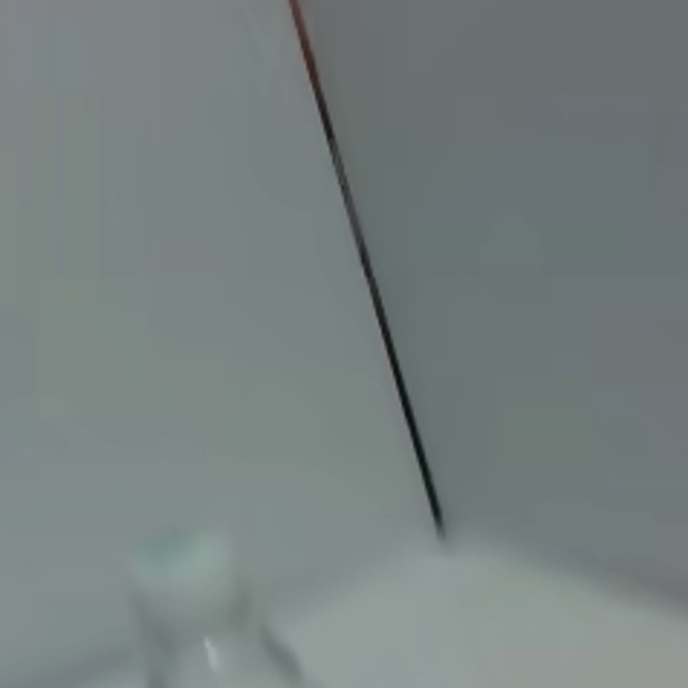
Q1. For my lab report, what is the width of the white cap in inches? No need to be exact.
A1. 1

